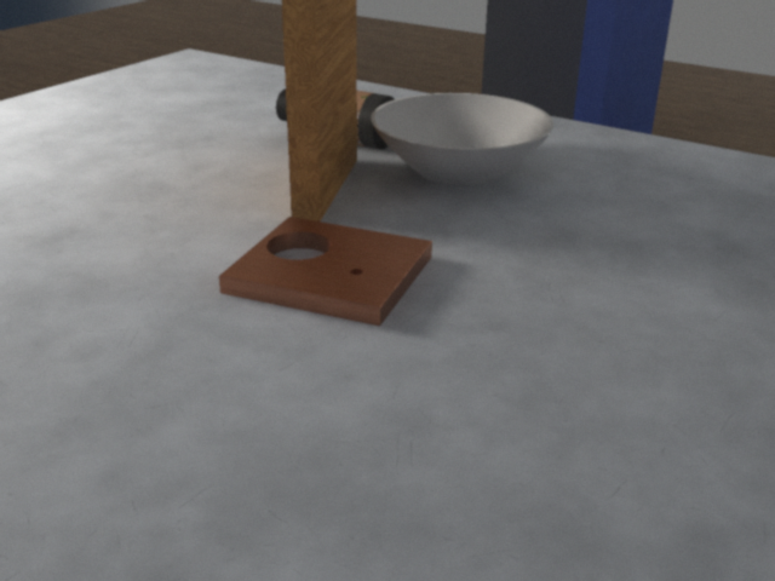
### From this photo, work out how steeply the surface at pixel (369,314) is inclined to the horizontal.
90°

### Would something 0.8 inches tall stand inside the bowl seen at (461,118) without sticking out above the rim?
yep

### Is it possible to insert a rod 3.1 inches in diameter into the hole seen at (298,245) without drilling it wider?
nope

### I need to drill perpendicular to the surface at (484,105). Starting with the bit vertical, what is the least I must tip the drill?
57°

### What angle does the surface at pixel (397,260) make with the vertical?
90°

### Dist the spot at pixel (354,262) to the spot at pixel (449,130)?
10.2 inches

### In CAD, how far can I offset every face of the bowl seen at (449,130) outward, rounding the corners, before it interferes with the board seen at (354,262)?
3.8 inches

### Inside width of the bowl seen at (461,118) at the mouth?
5.6 inches

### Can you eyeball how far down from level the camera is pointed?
29°

